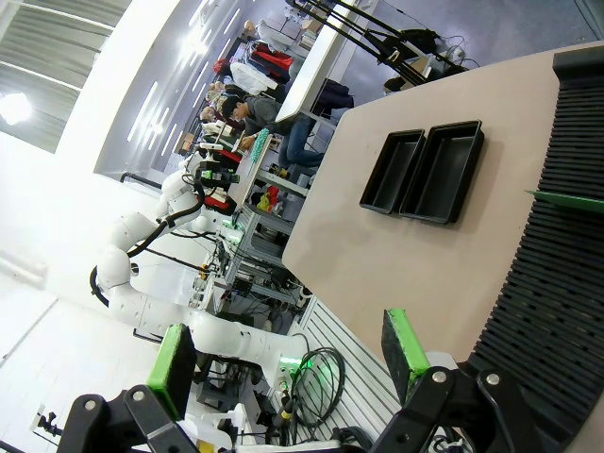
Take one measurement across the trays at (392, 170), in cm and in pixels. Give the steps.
Physical span ≈ 19.3 cm
Edges: (376, 211), (409, 130)
Span in pixels = √((409 - 376)² + (211 - 130)²) = 87 px
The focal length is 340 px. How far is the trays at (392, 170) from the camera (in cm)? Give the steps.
Distance from the camera = focal length · physical span / span in pixels = 340 · 19.3 / 87 = 75.4 cm
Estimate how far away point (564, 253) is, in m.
0.304
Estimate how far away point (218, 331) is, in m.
0.947
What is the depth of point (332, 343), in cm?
98.4
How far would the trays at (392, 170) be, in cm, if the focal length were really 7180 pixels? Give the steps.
Distance from the camera = focal length · physical span / span in pixels = 7180 · 19.3 / 87 = 1592.8 cm
